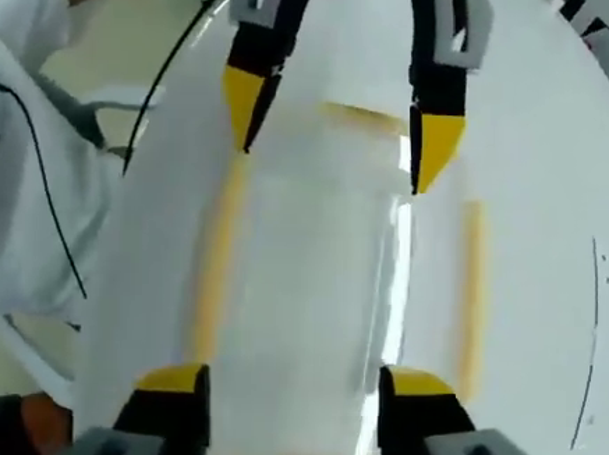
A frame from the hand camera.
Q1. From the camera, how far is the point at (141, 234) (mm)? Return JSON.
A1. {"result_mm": 210}

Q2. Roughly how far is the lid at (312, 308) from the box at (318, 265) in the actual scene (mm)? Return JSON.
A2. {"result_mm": 32}

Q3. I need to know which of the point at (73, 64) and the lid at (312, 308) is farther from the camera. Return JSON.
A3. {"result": "point at (73, 64)"}

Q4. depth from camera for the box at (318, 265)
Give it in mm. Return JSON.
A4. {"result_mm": 216}

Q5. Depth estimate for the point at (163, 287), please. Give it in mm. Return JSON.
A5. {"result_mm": 200}

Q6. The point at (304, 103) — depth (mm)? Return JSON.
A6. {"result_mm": 263}

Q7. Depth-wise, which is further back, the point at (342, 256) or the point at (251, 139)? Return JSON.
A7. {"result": "point at (342, 256)"}

